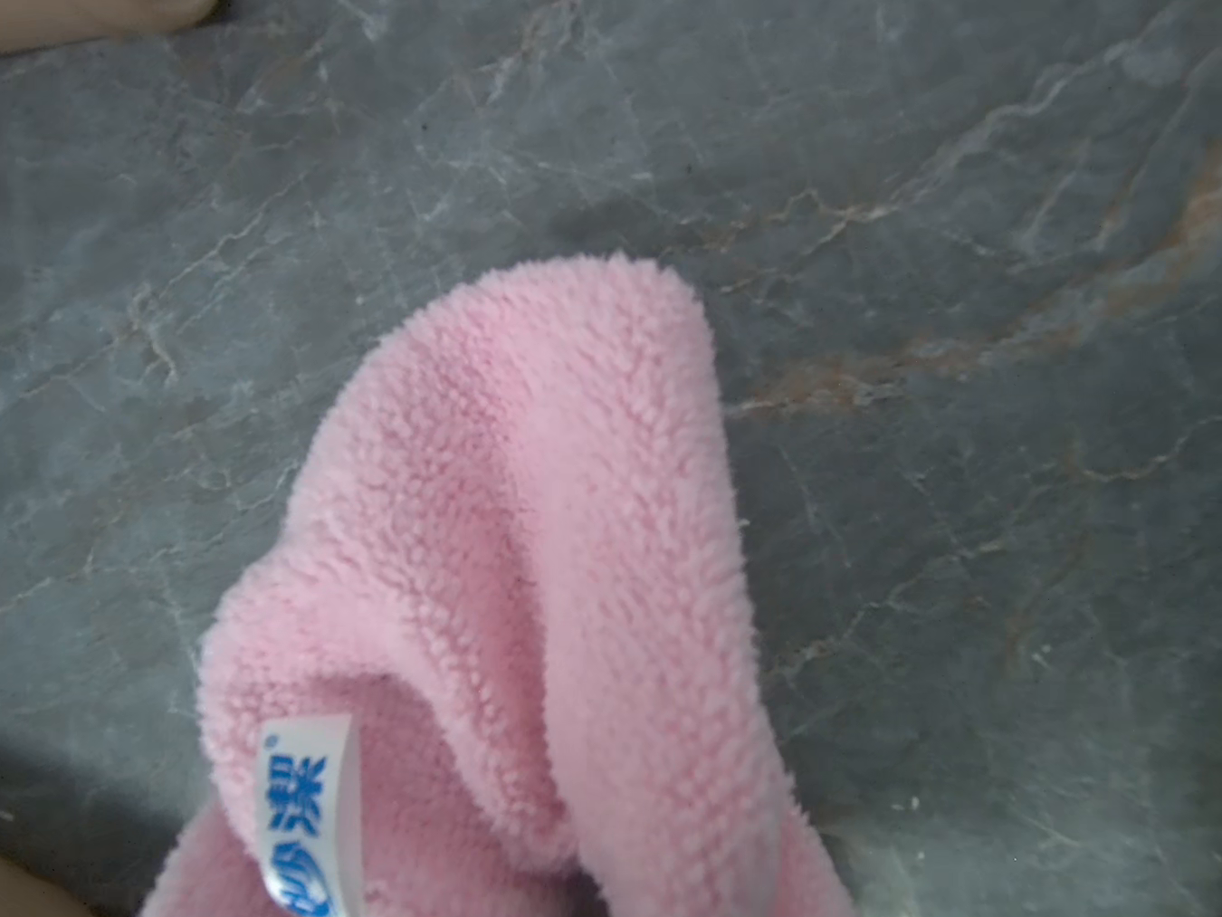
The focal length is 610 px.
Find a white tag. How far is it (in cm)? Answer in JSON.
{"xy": [308, 756], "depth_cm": 8.6}
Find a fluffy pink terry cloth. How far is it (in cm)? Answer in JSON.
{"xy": [465, 526], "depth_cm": 8.9}
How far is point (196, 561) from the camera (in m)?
0.142
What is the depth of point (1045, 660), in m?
0.118
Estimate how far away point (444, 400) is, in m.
0.091
